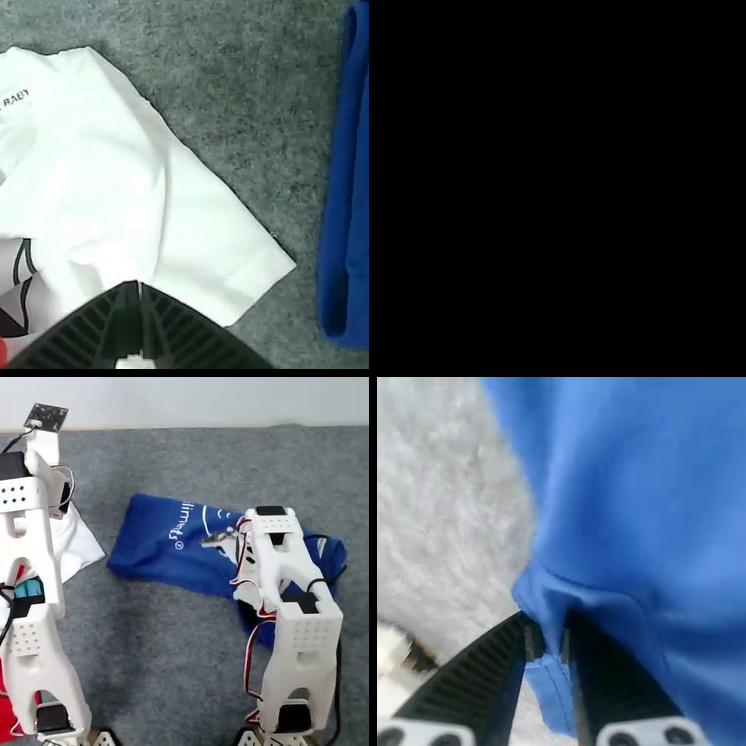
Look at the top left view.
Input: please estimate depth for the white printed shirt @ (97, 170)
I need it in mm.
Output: The white printed shirt @ (97, 170) sits about 204 mm away.
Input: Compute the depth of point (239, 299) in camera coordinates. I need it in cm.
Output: Its depth is about 21 cm.
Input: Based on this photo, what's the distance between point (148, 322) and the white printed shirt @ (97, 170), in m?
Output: Roughly 0.10 m.
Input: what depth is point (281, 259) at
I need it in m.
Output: 0.21 m, roughly.
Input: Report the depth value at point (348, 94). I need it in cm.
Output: Maybe 21 cm.
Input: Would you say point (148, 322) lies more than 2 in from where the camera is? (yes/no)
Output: Yes.
